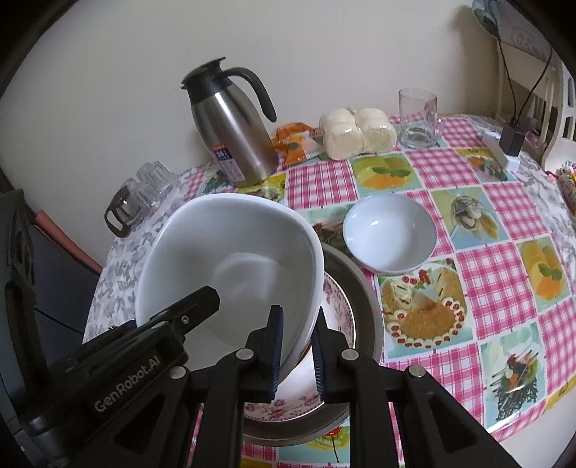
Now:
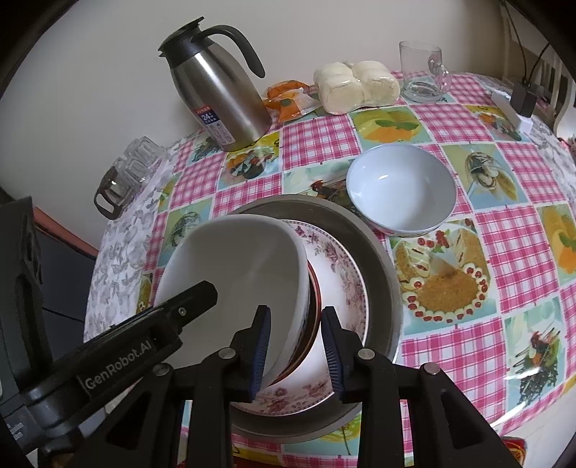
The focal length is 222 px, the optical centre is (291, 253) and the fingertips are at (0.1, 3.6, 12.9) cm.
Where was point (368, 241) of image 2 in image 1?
[357, 278]
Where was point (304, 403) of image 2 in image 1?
[300, 411]
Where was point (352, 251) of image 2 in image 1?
[344, 286]
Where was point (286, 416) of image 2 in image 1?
[285, 422]
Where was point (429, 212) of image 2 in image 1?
[414, 253]
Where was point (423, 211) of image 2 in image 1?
[409, 252]
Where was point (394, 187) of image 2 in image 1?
[384, 231]
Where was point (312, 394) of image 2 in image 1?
[307, 404]
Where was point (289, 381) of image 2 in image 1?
[287, 393]
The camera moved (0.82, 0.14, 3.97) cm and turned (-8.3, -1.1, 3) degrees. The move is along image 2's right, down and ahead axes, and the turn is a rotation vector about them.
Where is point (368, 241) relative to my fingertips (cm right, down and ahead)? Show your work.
In image 1: (357, 278)
Lens distortion: small
Corrected for the turn = (357, 278) rotated by (8.3, 1.1, -3) degrees = (362, 242)
Parallax in x = 362 − 368 = -6 px, too small to triangulate
Depth by eye ≈ 16.8 cm
Right of the camera ≈ 6.1 cm
Down from the camera ≈ -1.0 cm
From the fingertips = (right, down, depth) − fingertips = (6.1, -1.0, 16.8) − (0.1, 3.6, 12.9) = (6.0, -4.6, 3.9) cm
Would the fingertips close on that exact spot? no
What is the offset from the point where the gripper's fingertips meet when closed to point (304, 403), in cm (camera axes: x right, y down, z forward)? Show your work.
In image 1: (300, 411)
Lens distortion: too large to triangulate
Depth by eye ≈ 14.2 cm
Right of the camera ≈ 1.0 cm
Down from the camera ≈ 11.5 cm
From the fingertips = (right, down, depth) − fingertips = (1.0, 11.5, 14.2) − (0.1, 3.6, 12.9) = (0.9, 7.9, 1.3) cm
Would the fingertips close on that exact spot? no
